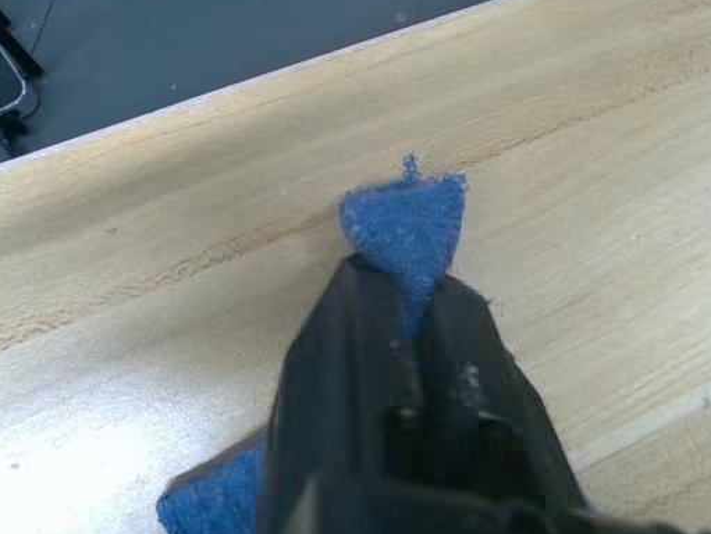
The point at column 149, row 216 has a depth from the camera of 0.117 m.
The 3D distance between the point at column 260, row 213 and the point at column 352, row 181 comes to 0.021 m.
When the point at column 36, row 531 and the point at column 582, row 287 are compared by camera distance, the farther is the point at column 582, row 287.
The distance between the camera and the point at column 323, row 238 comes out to 0.117 m.
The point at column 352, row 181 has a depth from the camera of 0.122 m.
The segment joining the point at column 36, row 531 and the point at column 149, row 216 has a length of 0.065 m.
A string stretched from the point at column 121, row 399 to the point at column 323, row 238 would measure 0.052 m.
